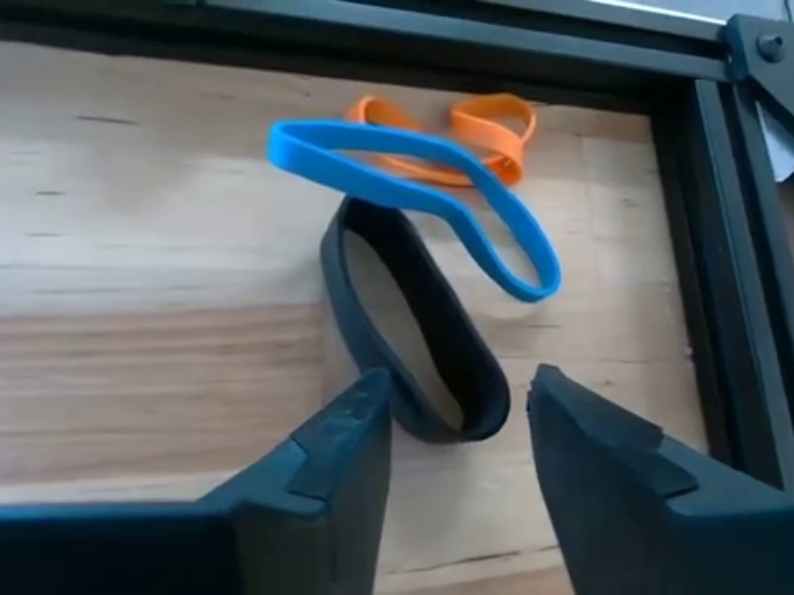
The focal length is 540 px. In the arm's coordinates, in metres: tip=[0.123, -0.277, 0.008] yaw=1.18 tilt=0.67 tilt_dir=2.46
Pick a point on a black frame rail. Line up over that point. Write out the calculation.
Black frame rail: pixel (683, 71)
Spot straight below the gripper: (452, 394)
Offset right in the picture: about 0.068 m
Offset up in the picture: about 0.091 m
Picture right, in the arm's axes = (cos(yaw), sin(yaw)) = (cos(1.18), sin(1.18)) = (0.381, 0.925)
Picture up, in the arm's axes = (-sin(yaw), cos(yaw)) = (-0.925, 0.381)
Move = offset right * picture right + offset up * picture up = 0.068 * (0.381, 0.925) + 0.091 * (-0.925, 0.381) = (-0.058, 0.098) m
Goal = tip + move = (0.123, -0.277) + (-0.058, 0.098) = (0.065, -0.179) m
Length of the move = sqrt((-0.058)^2 + 0.098^2) = 0.114 m
Lined up already (within 0.02 m)? 0.114 >= 0.02, so no
